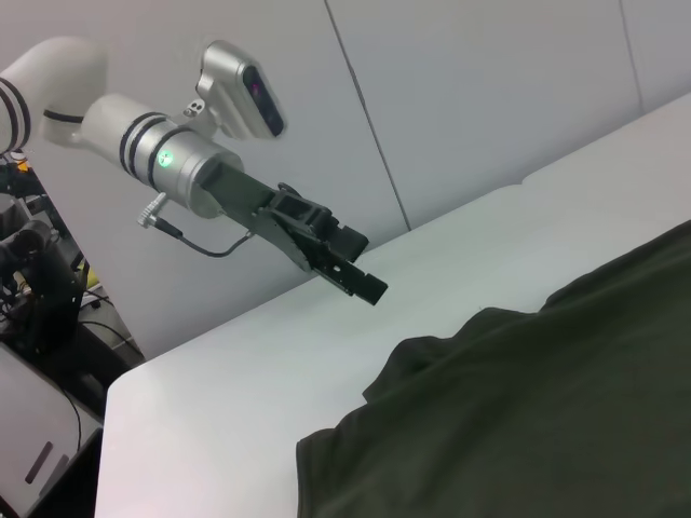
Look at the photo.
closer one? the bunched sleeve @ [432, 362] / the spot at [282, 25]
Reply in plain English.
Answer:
Of the bunched sleeve @ [432, 362] and the spot at [282, 25], the shallower in depth is the bunched sleeve @ [432, 362].
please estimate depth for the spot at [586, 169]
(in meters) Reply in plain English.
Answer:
Looking through the camera, the spot at [586, 169] is about 0.837 m away.
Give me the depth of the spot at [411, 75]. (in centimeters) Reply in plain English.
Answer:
The depth of the spot at [411, 75] is 84.4 cm.
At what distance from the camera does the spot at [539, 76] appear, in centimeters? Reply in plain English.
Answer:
Measured from the camera, the spot at [539, 76] is 89.1 cm away.
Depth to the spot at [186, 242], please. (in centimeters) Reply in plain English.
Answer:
The estimated depth of the spot at [186, 242] from the camera is 78.0 cm.
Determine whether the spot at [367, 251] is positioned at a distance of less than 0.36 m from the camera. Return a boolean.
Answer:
false
